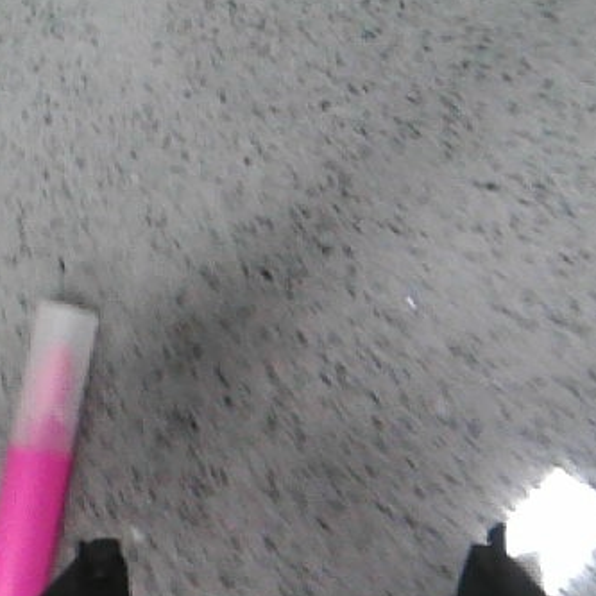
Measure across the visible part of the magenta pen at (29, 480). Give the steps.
Physical size ≈ 1.6 cm
Opposite edges: (3, 476), (68, 488)
Size in the image = √((68 - 3)² + (488 - 476)²) = 66 px
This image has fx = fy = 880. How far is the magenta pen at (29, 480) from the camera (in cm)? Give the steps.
Distance = focal length × physical size / size in the image = 880 × 1.6 / 66 = 21.3 cm
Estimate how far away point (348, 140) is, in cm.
22.9
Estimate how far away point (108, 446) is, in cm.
22.7
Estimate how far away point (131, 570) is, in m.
0.223
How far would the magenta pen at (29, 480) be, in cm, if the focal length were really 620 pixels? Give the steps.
Distance = focal length × physical size / size in the image = 620 × 1.6 / 66 = 15.0 cm
